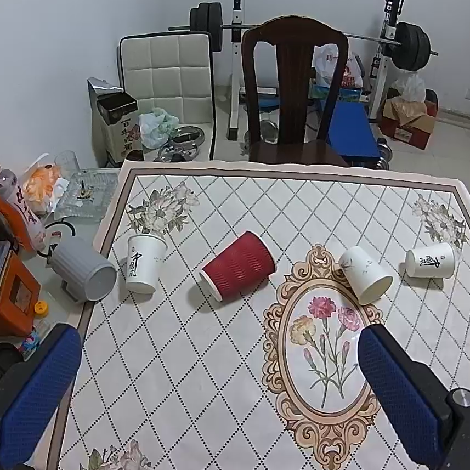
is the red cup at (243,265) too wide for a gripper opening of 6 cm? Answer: Yep
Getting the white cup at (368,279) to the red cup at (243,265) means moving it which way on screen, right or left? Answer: Left
